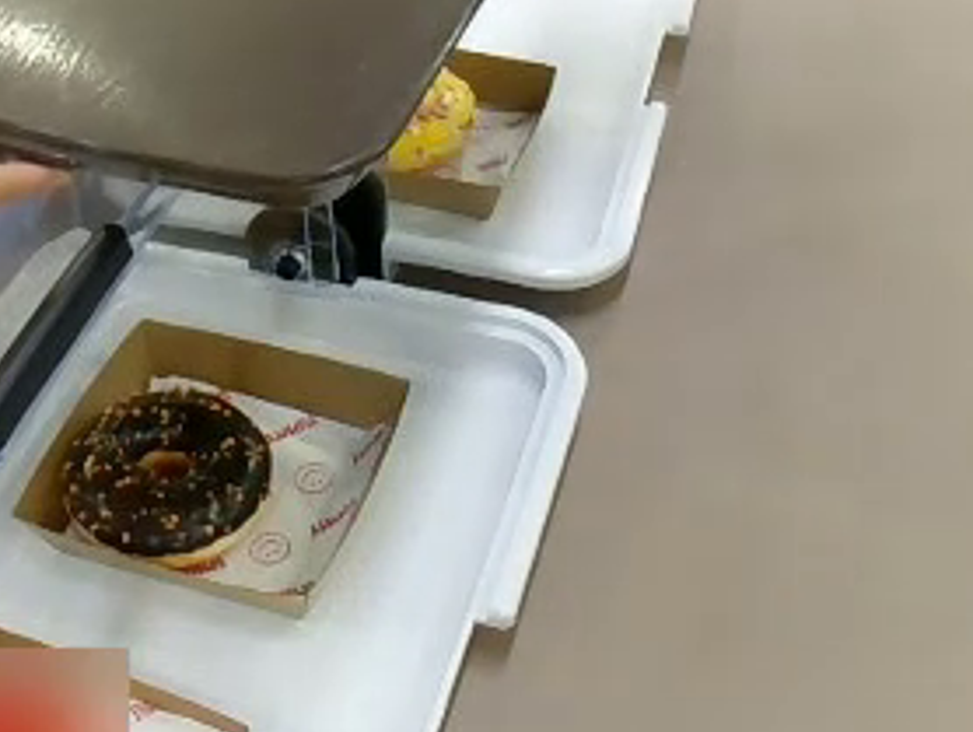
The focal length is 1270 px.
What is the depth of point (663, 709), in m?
0.510
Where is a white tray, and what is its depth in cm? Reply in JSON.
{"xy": [589, 1], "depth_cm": 84.5}
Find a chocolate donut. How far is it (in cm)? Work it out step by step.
Location: (169, 471)
Endpoints: (64, 474), (267, 474)
Size in the image = 267 − 64 = 203 px
Real size ≈ 9.1 cm
Distance from the camera = focal length × real size ÷ size in the image = 1270 × 9.1 ÷ 203 = 56.9 cm
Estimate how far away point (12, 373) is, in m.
0.349
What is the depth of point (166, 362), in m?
0.607
